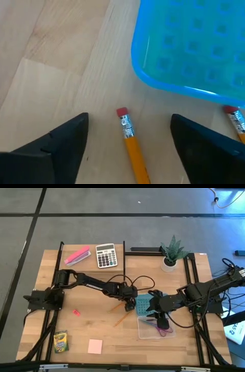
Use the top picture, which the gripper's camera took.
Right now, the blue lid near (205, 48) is 3 in from the gripper tips.
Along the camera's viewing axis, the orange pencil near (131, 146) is 4 in out.
